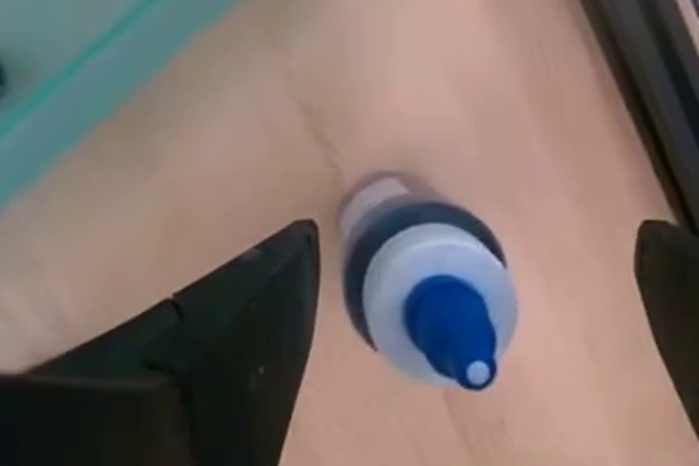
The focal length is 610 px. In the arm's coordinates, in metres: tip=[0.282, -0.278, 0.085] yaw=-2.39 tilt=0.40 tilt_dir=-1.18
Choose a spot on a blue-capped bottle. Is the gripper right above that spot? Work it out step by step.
Blue-capped bottle: at (431, 301)
Where the gripper would land: (467, 258)
Offset right in the picture ≈ -0.008 m
Offset up in the picture ≈ -0.006 m
Picture right, in the arm's axes = (cos(yaw), sin(yaw)) = (cos(-2.39), sin(-2.39)) = (-0.731, -0.683)
Picture up, in the arm's axes = (-sin(yaw), cos(yaw)) = (0.683, -0.731)
Move = offset right · picture right + offset up · picture up = -0.008 · (-0.731, -0.683) + (-0.006) · (0.683, -0.731) = (0.002, 0.010) m
New position = tip + move = (0.282, -0.278) + (0.002, 0.010) = (0.284, -0.268) m
Distance to move = √(0.002² + 0.010²) = 0.010 m
Lined up (within 0.02 m)? 0.010 < 0.02, so yes
